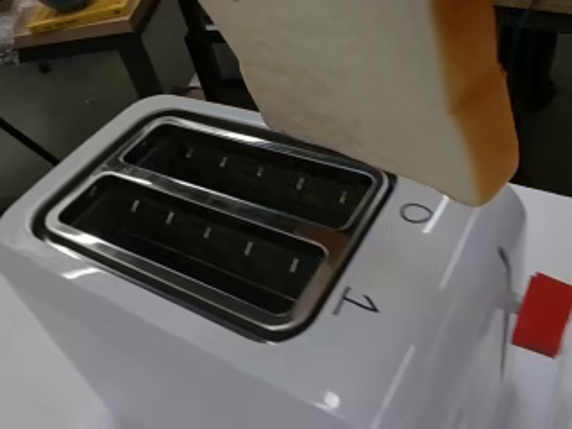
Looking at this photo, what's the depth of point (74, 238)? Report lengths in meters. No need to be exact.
0.26 m
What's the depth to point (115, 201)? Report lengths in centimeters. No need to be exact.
29 cm
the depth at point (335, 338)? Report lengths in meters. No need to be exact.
0.19 m
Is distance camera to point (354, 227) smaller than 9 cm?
no
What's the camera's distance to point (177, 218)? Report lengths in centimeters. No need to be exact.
28 cm
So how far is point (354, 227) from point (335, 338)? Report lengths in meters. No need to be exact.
0.05 m
